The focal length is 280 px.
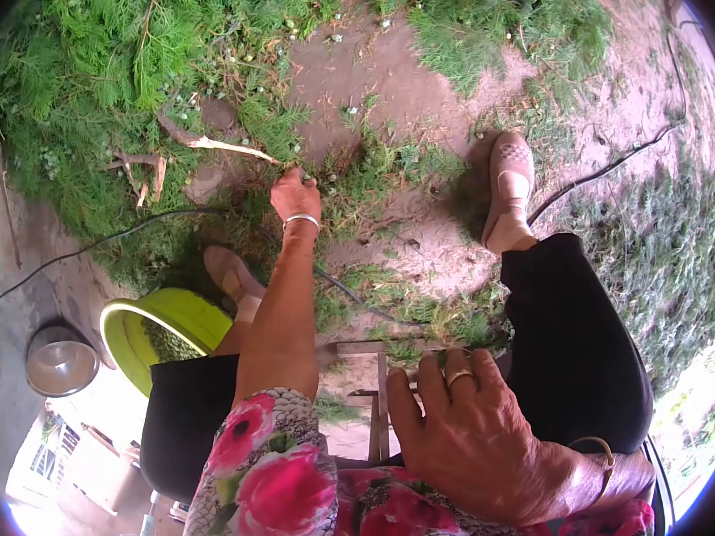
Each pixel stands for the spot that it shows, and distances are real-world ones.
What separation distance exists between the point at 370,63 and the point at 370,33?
6.3cm

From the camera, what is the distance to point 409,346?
611 millimetres

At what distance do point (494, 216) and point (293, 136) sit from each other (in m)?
0.378

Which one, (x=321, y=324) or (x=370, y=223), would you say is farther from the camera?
(x=321, y=324)

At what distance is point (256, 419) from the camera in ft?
0.602

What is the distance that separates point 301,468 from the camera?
15.7cm

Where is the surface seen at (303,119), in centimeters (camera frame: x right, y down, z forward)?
(-9.2, -25.8, 42.2)

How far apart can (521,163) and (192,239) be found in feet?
2.272

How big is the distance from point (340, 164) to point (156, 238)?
18.80 inches

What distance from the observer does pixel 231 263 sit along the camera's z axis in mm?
524

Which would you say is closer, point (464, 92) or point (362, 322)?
point (464, 92)

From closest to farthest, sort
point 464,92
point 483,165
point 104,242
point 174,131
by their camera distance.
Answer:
point 174,131, point 464,92, point 483,165, point 104,242

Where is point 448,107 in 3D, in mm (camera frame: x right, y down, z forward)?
(159, -276, 400)

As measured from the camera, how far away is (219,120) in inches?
16.53

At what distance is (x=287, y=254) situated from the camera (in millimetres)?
352

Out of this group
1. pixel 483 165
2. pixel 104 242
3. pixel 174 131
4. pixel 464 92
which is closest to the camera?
pixel 174 131

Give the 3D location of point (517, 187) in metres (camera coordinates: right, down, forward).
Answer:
(0.275, -0.134, 0.399)

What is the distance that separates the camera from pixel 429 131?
1.388ft

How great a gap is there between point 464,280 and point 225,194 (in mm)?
531

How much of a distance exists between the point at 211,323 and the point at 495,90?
731 mm

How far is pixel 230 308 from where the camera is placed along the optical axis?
0.621 m

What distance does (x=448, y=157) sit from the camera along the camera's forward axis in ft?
1.446

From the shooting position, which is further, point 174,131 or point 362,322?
point 362,322
